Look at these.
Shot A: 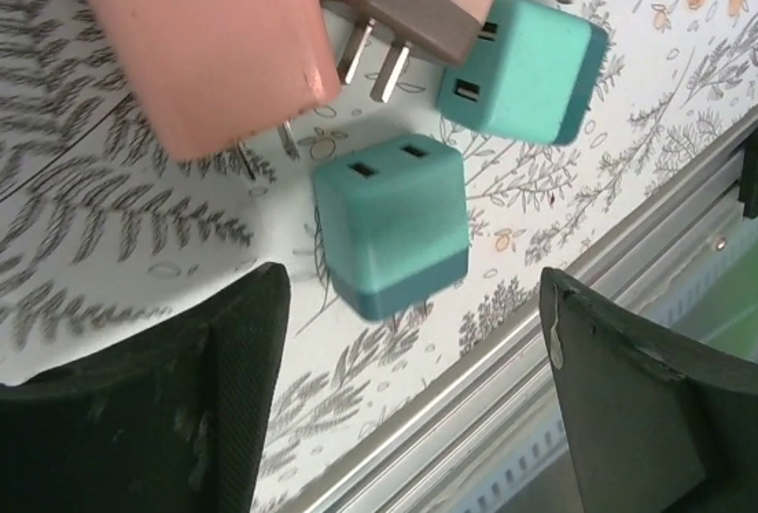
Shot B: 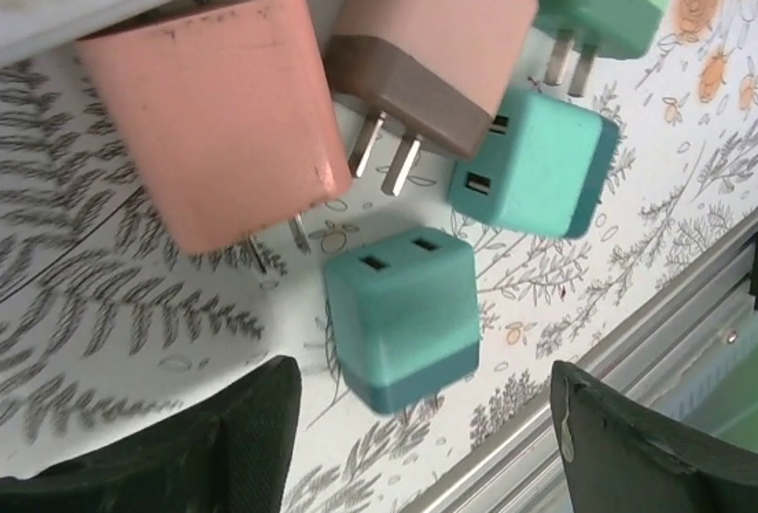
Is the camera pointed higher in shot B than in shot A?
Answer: yes
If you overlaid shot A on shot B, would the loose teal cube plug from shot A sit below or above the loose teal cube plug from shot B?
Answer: above
